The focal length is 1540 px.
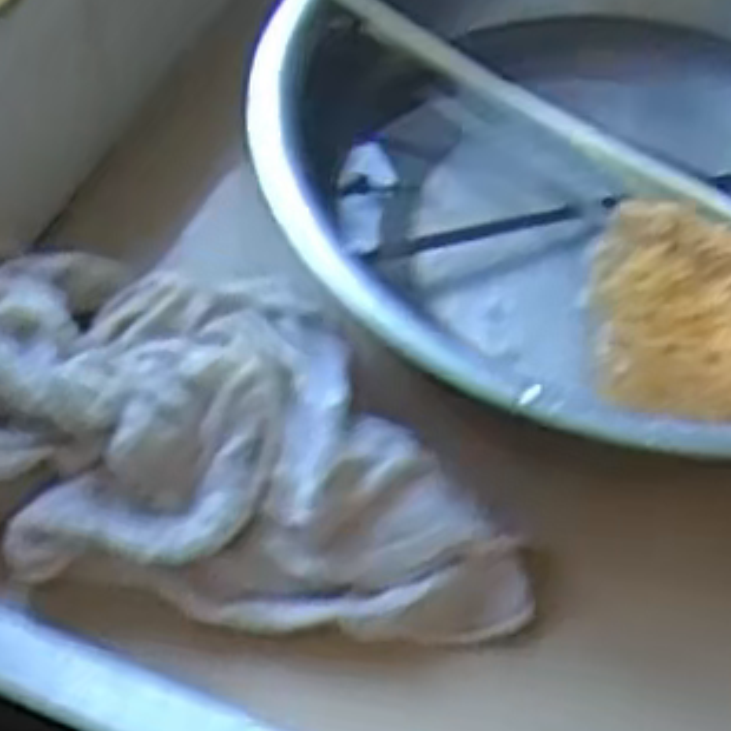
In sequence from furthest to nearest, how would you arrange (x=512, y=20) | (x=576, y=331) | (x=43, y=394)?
(x=512, y=20)
(x=576, y=331)
(x=43, y=394)

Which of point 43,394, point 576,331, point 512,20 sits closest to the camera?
point 43,394

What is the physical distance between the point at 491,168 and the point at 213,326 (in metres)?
0.162

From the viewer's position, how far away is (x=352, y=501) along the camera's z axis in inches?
18.96

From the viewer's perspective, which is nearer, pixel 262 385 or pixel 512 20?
pixel 262 385

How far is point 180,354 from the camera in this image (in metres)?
0.494

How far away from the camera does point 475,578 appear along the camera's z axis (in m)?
0.491

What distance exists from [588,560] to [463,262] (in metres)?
0.125

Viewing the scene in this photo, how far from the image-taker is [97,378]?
48.5 cm

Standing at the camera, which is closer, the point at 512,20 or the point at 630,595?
the point at 630,595

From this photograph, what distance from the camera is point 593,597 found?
523mm

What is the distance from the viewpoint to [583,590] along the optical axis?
522 mm

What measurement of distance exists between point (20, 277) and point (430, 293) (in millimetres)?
153

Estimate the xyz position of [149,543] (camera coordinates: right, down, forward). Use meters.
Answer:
(-0.068, 0.056, 0.480)

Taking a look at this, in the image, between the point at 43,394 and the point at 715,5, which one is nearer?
the point at 43,394

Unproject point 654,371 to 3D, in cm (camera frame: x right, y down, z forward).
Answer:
(9.9, 0.2, 53.2)

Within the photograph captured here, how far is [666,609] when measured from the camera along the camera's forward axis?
52.3cm

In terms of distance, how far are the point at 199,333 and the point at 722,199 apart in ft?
0.696

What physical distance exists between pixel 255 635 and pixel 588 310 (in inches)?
6.57

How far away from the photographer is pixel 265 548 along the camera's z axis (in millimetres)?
490

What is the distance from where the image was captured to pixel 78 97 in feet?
2.004

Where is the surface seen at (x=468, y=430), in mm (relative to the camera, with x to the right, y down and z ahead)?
(34, 22, 519)

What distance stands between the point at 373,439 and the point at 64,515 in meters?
0.100
